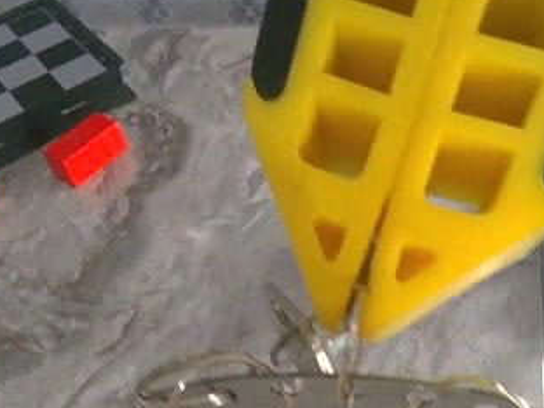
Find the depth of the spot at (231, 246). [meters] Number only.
0.504
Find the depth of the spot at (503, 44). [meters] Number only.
0.094
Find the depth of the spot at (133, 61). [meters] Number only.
0.697
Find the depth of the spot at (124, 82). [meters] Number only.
0.637
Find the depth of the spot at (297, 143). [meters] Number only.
0.102
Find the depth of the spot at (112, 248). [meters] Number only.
0.519
